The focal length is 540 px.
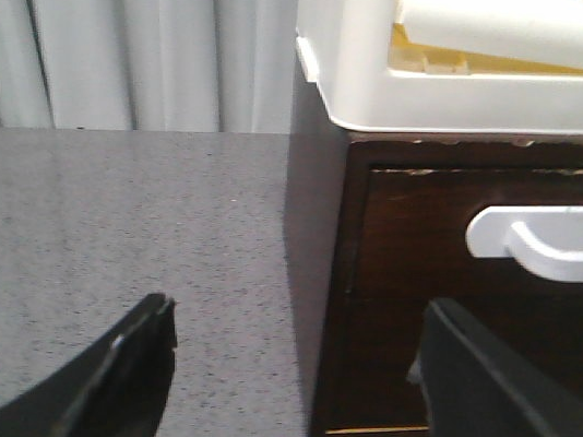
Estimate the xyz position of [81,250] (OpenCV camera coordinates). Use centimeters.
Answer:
(-19.8, 3.0, 51.8)

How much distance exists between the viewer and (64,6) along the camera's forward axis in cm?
66.6

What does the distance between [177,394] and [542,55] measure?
309 millimetres

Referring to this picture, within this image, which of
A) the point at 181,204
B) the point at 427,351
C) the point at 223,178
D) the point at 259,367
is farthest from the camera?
the point at 223,178

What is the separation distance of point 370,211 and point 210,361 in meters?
0.21

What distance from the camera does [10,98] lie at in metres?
0.73

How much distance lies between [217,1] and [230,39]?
5.2cm

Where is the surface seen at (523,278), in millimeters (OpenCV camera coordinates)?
(127, 32, 298)

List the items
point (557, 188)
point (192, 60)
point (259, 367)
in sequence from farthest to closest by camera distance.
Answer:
point (192, 60), point (259, 367), point (557, 188)

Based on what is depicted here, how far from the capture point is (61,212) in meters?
0.57

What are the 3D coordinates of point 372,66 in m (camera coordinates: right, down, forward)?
(0.037, -0.069, 0.241)

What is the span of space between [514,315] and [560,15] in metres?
0.16

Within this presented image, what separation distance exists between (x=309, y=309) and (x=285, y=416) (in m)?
0.08

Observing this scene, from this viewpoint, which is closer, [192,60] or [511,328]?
[511,328]

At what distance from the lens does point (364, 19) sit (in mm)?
233

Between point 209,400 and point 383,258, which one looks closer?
point 383,258

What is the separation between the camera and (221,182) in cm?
64.7

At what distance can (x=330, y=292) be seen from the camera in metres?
0.29

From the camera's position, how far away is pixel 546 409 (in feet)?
0.25

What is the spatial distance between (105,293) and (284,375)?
17.4 cm

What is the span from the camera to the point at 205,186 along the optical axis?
0.64 m

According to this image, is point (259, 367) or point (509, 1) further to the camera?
point (259, 367)

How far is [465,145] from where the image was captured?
25.4 centimetres
